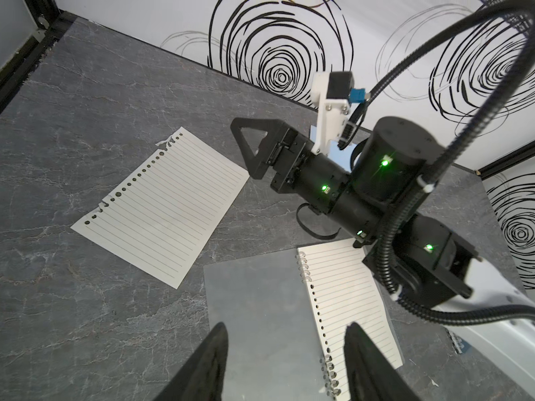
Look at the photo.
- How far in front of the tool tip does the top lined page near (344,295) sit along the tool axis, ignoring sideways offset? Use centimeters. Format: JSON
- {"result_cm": 21.3}
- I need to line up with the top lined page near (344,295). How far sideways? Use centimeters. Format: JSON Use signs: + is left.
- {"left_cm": -9.7}
